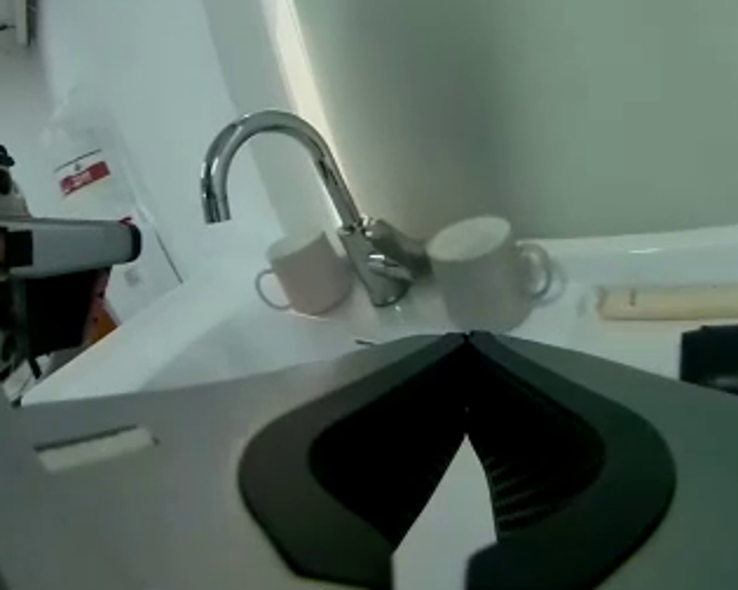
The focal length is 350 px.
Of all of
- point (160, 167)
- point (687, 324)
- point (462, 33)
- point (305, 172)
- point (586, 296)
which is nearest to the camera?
point (687, 324)

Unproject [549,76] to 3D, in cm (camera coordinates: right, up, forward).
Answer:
(23.2, 28.3, 36.1)

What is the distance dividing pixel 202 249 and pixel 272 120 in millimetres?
740

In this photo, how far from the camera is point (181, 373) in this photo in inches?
21.74

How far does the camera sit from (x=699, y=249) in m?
0.23

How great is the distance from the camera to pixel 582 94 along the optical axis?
1.156 ft

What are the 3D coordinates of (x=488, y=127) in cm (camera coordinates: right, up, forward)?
(17.1, 24.4, 46.2)

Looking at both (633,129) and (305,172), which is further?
(305,172)

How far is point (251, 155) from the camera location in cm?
57.7

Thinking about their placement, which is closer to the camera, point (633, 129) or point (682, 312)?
point (682, 312)

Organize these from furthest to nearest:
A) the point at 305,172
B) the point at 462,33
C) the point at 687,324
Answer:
the point at 305,172 → the point at 462,33 → the point at 687,324

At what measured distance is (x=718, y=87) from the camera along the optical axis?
0.785 ft

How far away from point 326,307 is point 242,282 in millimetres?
268

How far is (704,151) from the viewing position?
29.9 centimetres

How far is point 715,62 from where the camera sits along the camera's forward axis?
0.22m

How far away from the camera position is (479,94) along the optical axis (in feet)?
1.43

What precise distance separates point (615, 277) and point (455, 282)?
0.515ft

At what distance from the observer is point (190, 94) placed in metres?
0.60

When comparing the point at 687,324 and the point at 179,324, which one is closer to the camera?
the point at 687,324

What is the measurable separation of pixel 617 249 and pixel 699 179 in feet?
0.77

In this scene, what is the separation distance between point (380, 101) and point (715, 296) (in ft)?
1.79

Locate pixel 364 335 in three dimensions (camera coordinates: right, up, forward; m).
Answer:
(-0.006, -0.047, 0.436)

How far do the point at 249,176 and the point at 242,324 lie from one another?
245 millimetres
